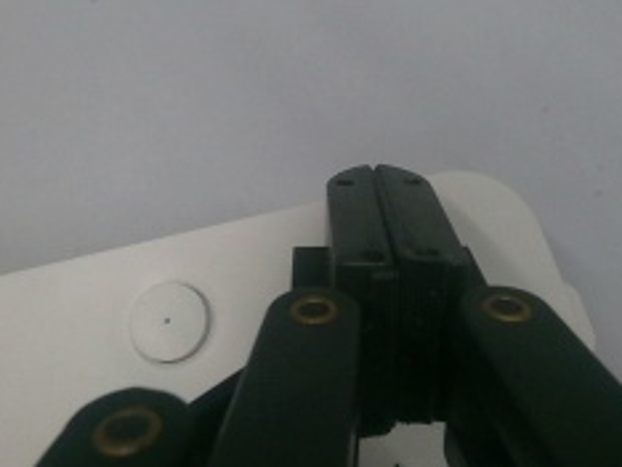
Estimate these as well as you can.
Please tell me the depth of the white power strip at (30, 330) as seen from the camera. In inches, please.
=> about 4.2 in
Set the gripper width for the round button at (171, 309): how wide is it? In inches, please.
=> about 0.6 in
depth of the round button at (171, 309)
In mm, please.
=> about 107 mm
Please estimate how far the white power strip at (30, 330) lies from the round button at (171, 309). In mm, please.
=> about 27 mm
